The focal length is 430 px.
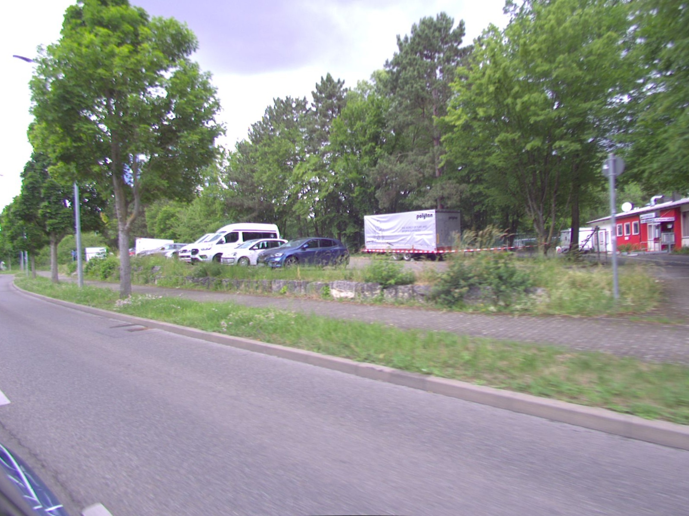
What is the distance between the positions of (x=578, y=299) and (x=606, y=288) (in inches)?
47.7

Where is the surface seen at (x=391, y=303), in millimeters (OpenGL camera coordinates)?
(1164, -1094, -10490)

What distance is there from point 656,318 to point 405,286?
5471 millimetres

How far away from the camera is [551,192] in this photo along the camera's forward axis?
21.9 m

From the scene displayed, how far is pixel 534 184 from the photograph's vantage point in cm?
2532

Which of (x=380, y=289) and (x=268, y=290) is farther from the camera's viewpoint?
(x=268, y=290)

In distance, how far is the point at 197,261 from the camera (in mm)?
22229

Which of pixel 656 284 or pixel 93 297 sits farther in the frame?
pixel 93 297

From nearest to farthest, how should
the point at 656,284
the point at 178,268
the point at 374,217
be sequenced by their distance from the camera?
the point at 656,284 → the point at 178,268 → the point at 374,217

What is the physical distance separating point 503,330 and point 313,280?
25.8 ft

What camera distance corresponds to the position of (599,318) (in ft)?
24.4

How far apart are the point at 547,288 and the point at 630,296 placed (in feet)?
4.97

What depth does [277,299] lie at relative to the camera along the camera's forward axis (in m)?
13.5

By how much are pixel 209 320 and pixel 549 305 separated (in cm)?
707

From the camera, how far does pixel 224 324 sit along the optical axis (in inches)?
350

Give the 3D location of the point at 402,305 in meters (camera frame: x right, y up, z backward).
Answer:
(1.39, -1.10, -10.23)

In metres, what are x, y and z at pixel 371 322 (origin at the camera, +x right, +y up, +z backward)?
(0.52, -1.20, -8.20)

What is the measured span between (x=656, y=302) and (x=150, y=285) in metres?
22.7

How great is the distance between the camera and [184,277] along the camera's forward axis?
67.2 ft

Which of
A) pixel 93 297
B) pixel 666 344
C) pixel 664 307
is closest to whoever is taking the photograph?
pixel 666 344

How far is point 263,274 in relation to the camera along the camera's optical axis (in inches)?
656

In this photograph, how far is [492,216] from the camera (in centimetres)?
2772

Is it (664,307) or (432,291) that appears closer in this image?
(664,307)
